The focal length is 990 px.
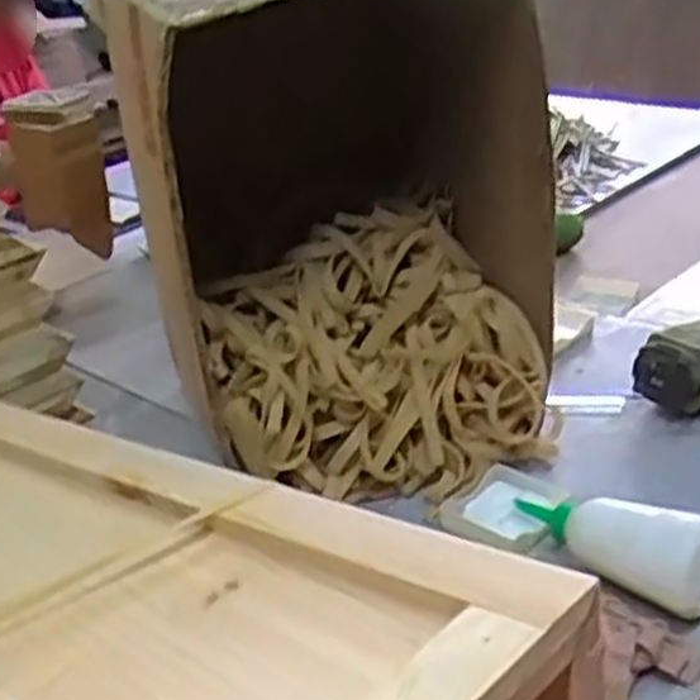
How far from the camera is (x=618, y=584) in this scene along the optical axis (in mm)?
658

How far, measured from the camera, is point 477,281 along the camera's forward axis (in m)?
0.801

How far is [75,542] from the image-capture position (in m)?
0.407

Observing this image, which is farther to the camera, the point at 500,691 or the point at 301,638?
the point at 301,638

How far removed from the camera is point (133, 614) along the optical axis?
1.148 feet

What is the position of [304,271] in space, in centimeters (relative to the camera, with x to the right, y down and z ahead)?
(-3.7, -6.4, 80.7)

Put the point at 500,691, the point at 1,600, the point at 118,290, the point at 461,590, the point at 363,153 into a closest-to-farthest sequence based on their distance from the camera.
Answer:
the point at 500,691 → the point at 461,590 → the point at 1,600 → the point at 363,153 → the point at 118,290

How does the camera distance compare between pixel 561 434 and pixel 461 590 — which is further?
pixel 561 434

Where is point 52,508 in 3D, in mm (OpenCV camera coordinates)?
(-131, 70, 435)

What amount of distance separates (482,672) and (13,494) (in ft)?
0.852

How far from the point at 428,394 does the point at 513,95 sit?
23.2 cm

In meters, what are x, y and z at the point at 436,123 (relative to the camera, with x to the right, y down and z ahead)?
(0.068, -0.180, 0.792)

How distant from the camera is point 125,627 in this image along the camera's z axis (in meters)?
0.344

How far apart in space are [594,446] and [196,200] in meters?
0.404

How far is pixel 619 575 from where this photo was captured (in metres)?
0.658

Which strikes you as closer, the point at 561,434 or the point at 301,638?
the point at 301,638

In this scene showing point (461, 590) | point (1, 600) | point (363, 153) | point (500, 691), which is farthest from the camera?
point (363, 153)

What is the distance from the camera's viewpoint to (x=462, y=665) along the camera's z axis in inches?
11.25

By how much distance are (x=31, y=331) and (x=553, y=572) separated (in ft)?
1.641

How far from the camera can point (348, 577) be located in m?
0.344

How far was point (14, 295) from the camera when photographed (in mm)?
702

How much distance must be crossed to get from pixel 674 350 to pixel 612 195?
2.107 ft

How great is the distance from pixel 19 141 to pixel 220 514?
3.076 ft
